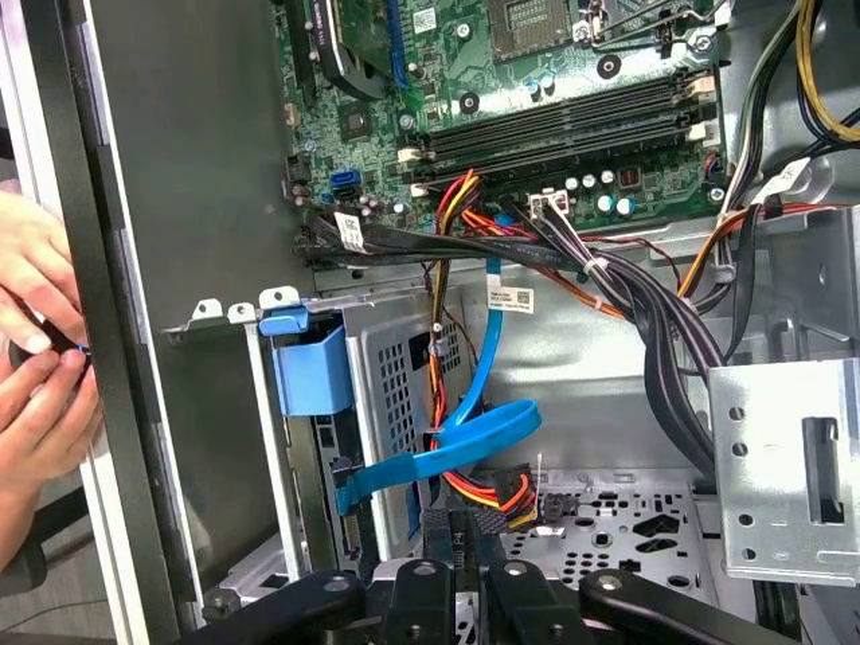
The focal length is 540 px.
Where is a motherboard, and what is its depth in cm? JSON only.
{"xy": [583, 101], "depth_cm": 27.2}
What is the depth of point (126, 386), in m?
0.203
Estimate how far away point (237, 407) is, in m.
0.272
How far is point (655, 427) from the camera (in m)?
0.303
